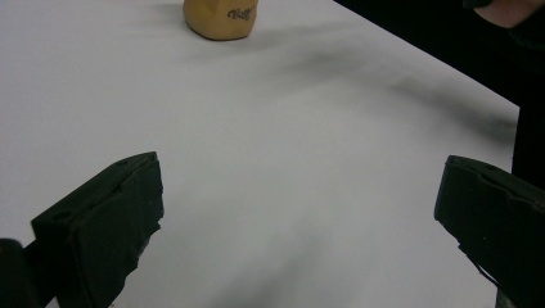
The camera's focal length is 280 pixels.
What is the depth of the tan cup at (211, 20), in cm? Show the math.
Physical span ≈ 7.7 cm
Endpoints: (187, 20), (253, 20)
Span in pixels = 253 - 187 = 66 px
Distance from the camera = focal length × physical span / span in pixels = 280 × 7.7 / 66 = 32.7 cm
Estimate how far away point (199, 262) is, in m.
0.148
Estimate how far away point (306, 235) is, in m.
0.178
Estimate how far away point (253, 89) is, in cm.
27.4
